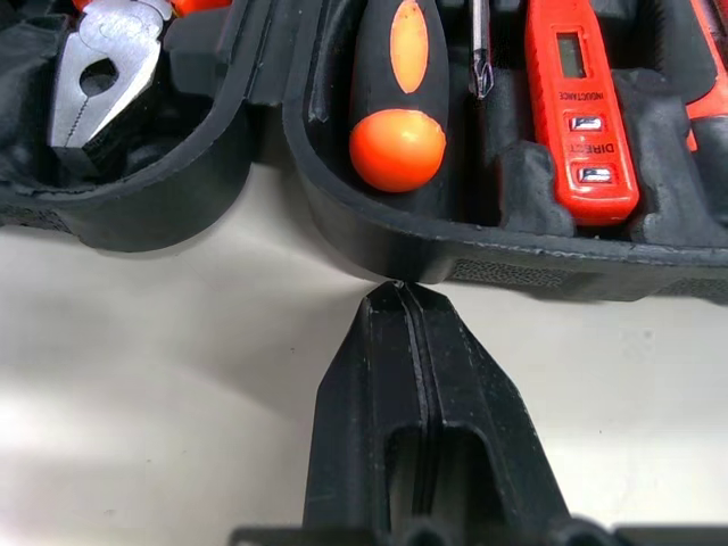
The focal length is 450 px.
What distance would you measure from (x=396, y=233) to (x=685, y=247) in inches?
2.05

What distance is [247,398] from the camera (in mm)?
94

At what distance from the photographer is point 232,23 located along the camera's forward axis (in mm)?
98

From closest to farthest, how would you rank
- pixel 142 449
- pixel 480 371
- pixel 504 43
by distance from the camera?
pixel 480 371, pixel 142 449, pixel 504 43

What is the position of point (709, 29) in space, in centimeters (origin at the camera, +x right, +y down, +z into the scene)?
(8.7, -6.1, 11.0)

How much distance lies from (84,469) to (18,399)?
0.02 meters

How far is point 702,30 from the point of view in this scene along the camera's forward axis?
10.9cm

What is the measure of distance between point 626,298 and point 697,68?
60 millimetres

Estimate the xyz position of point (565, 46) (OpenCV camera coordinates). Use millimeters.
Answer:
(47, -52, 102)

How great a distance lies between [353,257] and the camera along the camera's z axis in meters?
0.10

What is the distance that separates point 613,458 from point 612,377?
17mm

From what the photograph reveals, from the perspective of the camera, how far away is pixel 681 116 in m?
0.10

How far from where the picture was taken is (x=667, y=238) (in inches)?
3.24

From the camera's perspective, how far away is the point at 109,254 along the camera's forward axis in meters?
0.10

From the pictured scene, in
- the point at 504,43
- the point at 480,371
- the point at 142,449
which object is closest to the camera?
the point at 480,371

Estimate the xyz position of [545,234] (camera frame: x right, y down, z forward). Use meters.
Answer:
(0.034, -0.007, 0.081)

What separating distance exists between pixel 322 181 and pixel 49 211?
50mm

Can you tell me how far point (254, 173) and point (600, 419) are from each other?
99 mm

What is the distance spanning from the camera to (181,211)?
0.303ft

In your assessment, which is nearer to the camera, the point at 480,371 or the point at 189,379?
the point at 480,371

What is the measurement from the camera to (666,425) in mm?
96

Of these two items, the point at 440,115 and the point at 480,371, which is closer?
the point at 480,371
